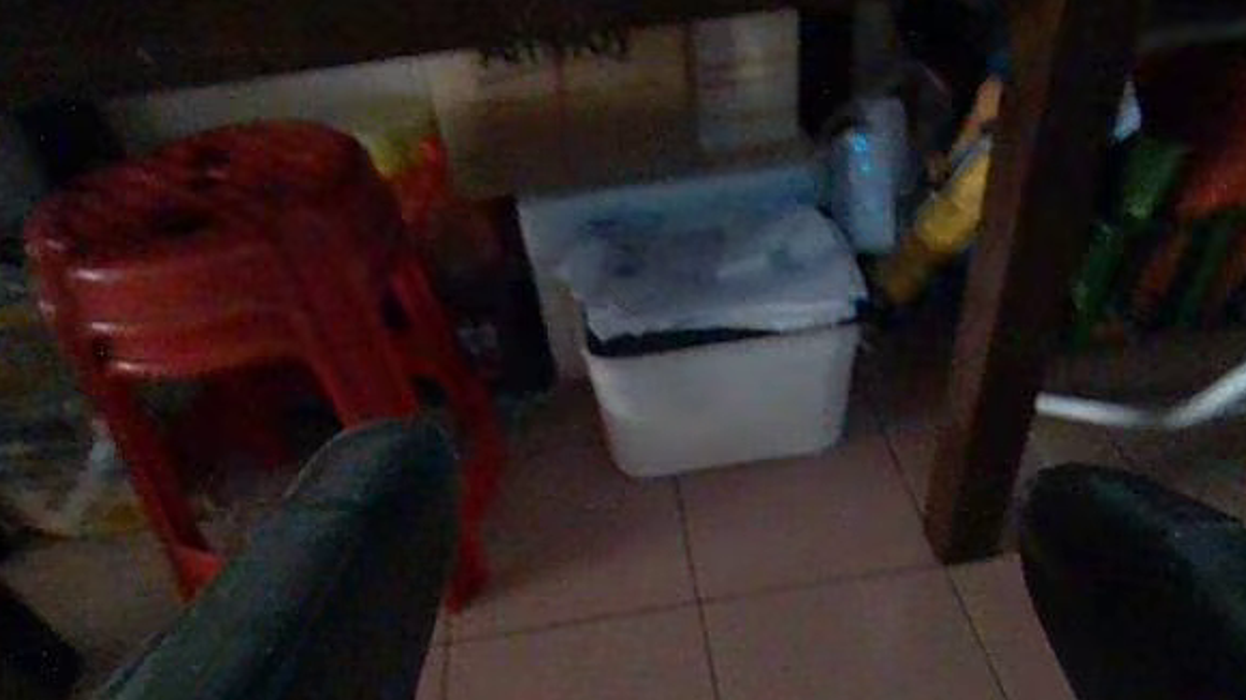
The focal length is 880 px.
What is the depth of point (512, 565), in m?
1.036
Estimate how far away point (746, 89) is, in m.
1.083
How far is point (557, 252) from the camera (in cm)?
112.1
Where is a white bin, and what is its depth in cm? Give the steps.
Pixel: (755, 398)
Endpoints: (602, 416), (848, 389)
Size in the image = √((848 − 602)² + (416 − 389)²) = 247 px
Real size ≈ 29.7 cm
Depth = focal length × real size / size in the image = 880 × 29.7 / 247 = 105.8 cm
